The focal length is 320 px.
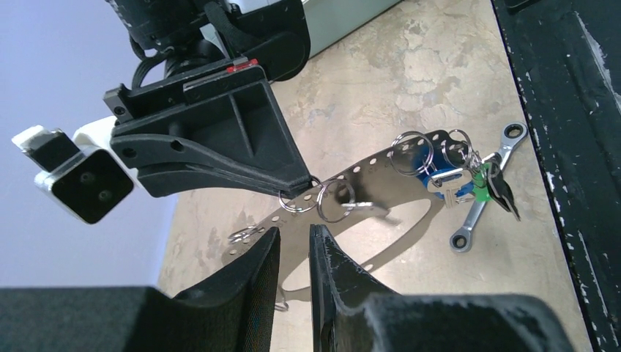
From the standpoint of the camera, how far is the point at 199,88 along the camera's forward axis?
0.616 feet

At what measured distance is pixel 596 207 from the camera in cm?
24.5

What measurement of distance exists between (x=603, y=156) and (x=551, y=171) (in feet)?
0.117

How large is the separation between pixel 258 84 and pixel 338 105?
0.314 metres

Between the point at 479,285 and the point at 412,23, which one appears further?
the point at 412,23

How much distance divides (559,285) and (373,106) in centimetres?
29.3

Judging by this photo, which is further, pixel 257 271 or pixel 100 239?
pixel 100 239

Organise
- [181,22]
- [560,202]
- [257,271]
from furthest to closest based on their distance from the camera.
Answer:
[560,202]
[181,22]
[257,271]

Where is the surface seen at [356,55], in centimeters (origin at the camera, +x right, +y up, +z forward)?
(6.6, 20.0, 51.0)

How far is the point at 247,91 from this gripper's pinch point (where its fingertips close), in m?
0.095

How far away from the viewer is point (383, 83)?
44.8 cm

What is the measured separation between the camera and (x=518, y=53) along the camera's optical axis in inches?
13.08

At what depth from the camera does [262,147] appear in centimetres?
17.3

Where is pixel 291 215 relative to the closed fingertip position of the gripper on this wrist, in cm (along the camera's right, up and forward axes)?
(-0.4, 0.5, 1.2)

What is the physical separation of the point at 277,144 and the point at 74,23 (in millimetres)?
808

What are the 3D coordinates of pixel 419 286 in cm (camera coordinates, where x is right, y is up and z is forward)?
(10.4, -10.8, 31.5)

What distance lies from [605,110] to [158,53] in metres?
0.366

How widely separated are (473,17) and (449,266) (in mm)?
306

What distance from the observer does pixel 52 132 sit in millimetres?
200

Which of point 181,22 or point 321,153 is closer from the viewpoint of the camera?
point 181,22

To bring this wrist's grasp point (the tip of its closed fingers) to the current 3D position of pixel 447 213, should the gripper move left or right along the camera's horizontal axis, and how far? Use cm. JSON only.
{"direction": "right", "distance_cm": 14.2}

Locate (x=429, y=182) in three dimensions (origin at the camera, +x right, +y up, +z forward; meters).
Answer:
(0.060, -0.002, 0.164)

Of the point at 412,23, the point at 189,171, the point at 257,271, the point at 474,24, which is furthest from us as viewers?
the point at 412,23

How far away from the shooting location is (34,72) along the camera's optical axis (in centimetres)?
61.9

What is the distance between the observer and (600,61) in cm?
27.5

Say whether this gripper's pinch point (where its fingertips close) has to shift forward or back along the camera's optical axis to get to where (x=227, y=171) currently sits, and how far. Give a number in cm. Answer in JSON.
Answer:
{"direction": "forward", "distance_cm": 2.4}

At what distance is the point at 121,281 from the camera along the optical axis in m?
0.658
